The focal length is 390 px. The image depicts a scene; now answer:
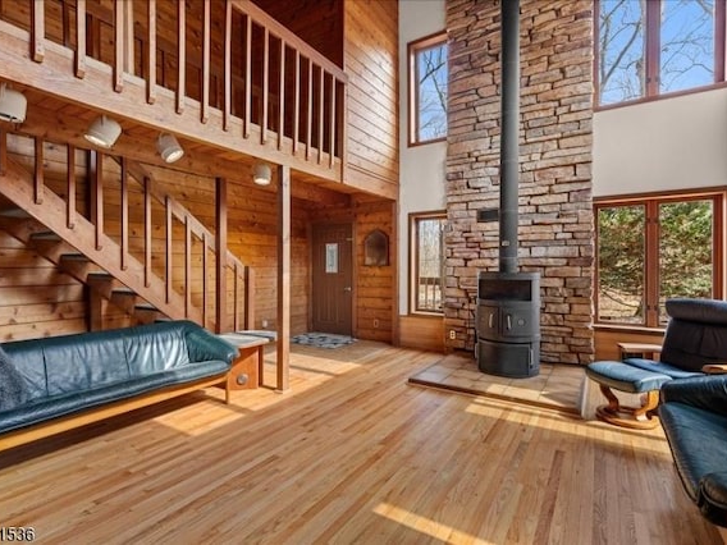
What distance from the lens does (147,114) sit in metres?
2.63

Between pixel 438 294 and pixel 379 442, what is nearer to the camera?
pixel 379 442

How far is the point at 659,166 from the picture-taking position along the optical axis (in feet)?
13.5

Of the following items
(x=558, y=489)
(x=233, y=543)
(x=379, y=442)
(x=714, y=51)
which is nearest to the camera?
(x=233, y=543)

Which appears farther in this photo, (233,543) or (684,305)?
(684,305)

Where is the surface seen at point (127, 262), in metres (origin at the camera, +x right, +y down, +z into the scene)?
(-2.13, -0.09, 3.61)

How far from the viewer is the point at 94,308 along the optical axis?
433cm

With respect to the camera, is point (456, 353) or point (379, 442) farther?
point (456, 353)

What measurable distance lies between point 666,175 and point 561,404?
2783 millimetres

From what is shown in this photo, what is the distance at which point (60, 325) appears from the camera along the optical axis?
4.15 metres

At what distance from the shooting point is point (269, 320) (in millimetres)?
6303

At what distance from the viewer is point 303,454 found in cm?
259

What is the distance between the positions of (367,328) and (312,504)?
4.36 metres

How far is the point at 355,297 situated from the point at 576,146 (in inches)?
150

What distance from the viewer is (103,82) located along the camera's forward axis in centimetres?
240

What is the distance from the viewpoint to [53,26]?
14.0 feet

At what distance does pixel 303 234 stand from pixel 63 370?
4.49 meters

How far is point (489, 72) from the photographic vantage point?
5107 mm

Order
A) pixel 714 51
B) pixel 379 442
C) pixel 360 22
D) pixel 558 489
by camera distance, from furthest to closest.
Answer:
pixel 360 22 > pixel 714 51 > pixel 379 442 > pixel 558 489

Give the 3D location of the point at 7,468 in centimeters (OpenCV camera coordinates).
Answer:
(-216, 119, 244)

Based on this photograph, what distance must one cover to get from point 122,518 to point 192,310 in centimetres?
250

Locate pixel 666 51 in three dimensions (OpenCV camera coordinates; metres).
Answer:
(3.31, -2.41, 4.17)

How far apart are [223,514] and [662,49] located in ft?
19.2
